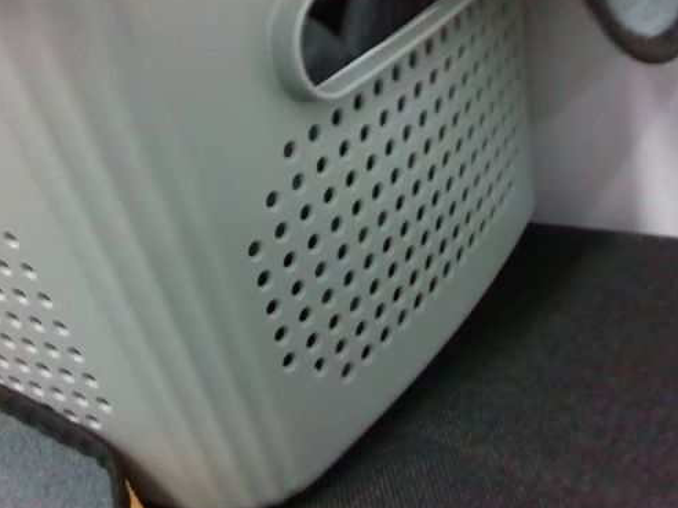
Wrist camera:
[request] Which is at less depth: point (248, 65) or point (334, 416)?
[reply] Point (248, 65).
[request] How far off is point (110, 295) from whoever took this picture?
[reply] 25.8 centimeters.
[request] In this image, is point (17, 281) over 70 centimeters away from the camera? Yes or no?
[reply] No.
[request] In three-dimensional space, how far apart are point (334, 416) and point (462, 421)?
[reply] 5.8 centimeters.
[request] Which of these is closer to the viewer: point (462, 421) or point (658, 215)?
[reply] Point (462, 421).
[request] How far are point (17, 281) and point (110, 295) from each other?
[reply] 4.1 centimeters.
